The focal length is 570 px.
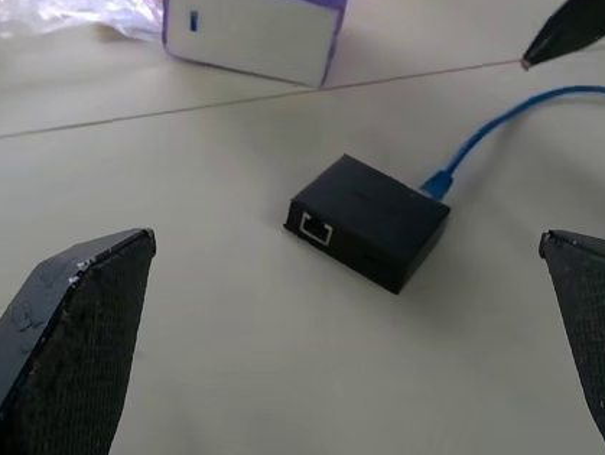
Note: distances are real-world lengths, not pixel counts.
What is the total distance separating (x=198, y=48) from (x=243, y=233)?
0.444 ft

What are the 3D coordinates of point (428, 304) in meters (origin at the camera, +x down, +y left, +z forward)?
(0.030, -0.049, 0.228)

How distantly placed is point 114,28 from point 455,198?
22.7 centimetres

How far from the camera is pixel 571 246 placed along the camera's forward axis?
96 millimetres

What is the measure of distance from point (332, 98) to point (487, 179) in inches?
3.89

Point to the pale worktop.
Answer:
[197,434]

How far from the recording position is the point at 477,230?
262 mm

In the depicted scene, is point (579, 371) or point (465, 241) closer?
point (579, 371)

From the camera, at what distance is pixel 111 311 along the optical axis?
8.1 cm

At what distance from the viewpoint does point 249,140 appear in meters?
0.287

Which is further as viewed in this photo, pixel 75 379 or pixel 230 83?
pixel 230 83

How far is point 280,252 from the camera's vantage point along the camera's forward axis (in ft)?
0.772

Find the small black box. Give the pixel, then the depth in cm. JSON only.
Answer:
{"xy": [368, 221], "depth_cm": 23.1}

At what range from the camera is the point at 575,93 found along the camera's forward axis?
0.378 metres

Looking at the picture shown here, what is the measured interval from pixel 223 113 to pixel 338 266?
0.377ft

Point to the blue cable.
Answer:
(545, 97)

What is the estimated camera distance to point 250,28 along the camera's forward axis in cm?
30.7

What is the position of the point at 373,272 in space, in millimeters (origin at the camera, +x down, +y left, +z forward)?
(18, -28, 229)

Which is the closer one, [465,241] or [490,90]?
[465,241]

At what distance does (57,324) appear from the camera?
2.57 inches
